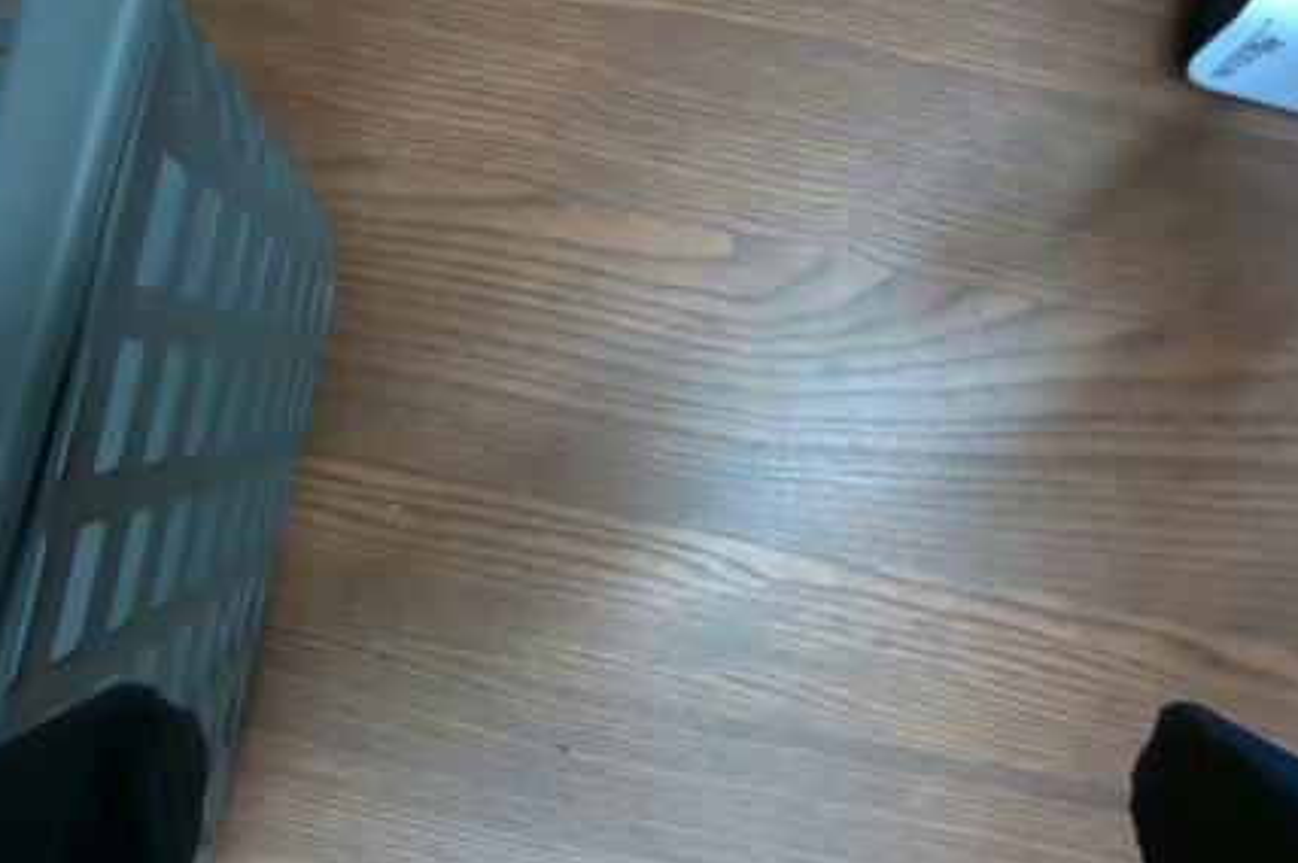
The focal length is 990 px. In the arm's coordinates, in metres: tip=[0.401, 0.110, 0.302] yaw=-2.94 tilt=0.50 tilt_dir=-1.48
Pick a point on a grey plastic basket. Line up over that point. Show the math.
Grey plastic basket: at (7, 232)
Spot straight below the gripper: (609, 513)
Gap right in the image ≈ -0.075 m
Gap up in the image ≈ 0.054 m
Image right, in the arm's axes = (cos(yaw), sin(yaw)) = (cos(-2.94), sin(-2.94)) = (-0.980, -0.200)
Image up, in the arm's axes = (-sin(yaw), cos(yaw)) = (0.200, -0.980)
Move = gap right * image right + gap up * image up = -0.075 * (-0.980, -0.200) + 0.054 * (0.200, -0.980) = (0.084, -0.038) m
New position = tip + move = (0.401, 0.110) + (0.084, -0.038) = (0.485, 0.072) m
Distance to move = sqrt(0.084^2 + (-0.038)^2) = 0.092 m
Already lined up (within 0.02 m)? 0.092 >= 0.02, so no
